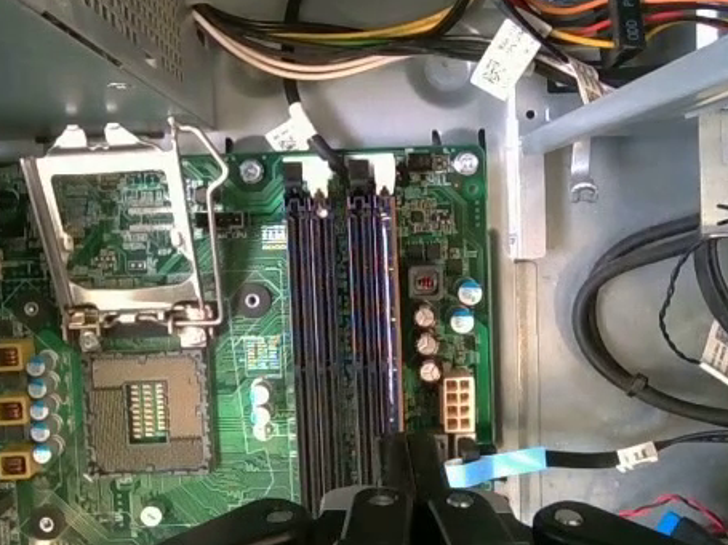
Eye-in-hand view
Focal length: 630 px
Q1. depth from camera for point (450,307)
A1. 0.214 meters

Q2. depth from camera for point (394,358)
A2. 0.201 meters

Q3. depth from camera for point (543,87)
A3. 0.214 meters

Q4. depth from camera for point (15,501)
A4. 0.217 meters

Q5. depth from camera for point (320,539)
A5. 0.110 meters

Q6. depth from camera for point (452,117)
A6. 0.221 meters

